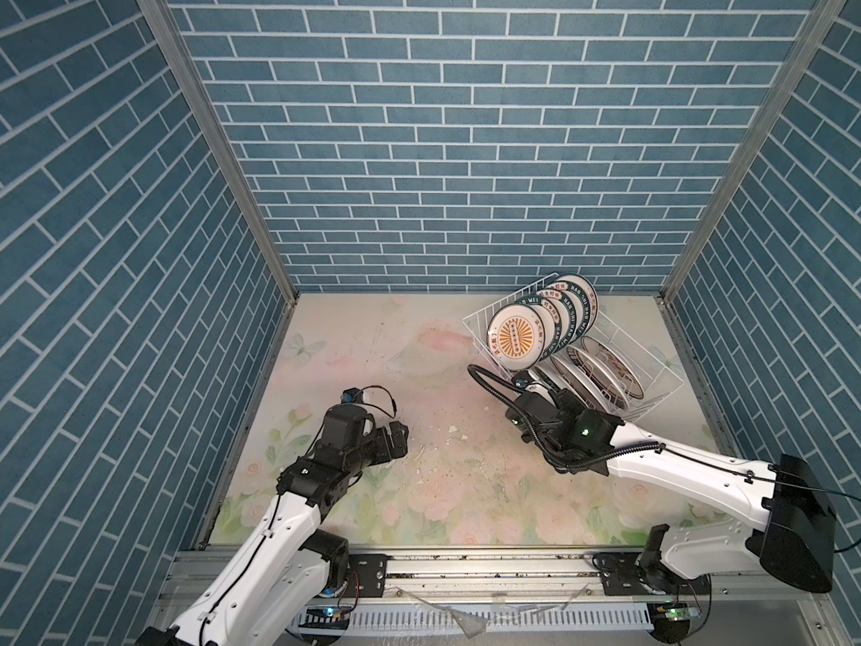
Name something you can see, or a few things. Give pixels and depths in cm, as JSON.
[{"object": "clear plastic piece", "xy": [469, 624], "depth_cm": 70.0}, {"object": "orange sunburst small plate", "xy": [516, 335], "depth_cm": 103.5}, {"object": "red rim small plate", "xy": [593, 308], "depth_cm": 102.9}, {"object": "white vent grille strip", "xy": [616, 617], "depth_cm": 71.5}, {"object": "aluminium base rail", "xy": [362, 573], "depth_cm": 74.7}]
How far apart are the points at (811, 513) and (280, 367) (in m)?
1.09
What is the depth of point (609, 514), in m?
0.83
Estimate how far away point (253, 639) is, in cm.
48.6
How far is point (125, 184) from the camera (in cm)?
65.8
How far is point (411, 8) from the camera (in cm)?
71.9
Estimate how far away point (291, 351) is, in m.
1.10
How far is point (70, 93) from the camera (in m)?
0.56
